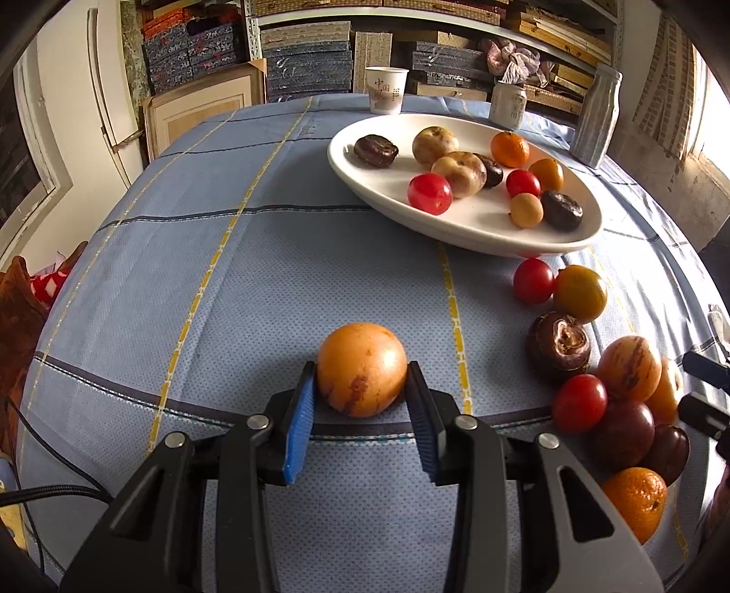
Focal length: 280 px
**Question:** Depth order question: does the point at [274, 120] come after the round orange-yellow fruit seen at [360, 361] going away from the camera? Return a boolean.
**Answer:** true

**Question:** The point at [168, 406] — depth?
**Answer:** 0.116 meters

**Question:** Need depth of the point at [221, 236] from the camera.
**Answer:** 0.196 meters

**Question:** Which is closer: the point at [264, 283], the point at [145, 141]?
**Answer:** the point at [264, 283]

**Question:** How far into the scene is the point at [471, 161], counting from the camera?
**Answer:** 0.189 meters

